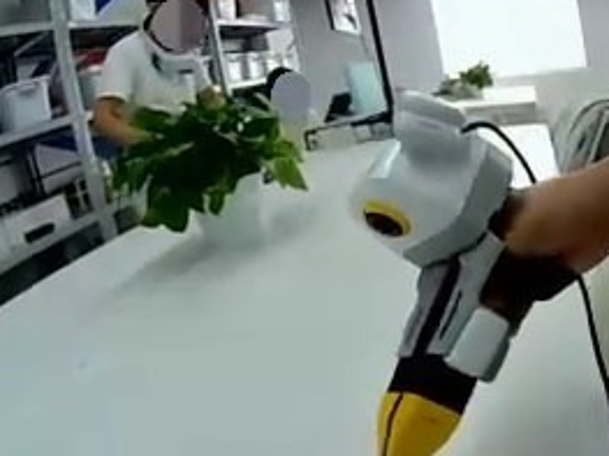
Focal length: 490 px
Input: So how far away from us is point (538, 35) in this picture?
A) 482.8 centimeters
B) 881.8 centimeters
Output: A
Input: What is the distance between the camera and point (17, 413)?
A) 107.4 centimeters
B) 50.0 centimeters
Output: B
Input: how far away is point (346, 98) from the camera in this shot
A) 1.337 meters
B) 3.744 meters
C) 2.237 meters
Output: C
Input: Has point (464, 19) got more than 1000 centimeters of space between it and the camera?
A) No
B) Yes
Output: A
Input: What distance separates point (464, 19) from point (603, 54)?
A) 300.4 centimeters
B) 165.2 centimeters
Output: B
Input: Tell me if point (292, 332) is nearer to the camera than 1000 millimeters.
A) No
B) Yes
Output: B
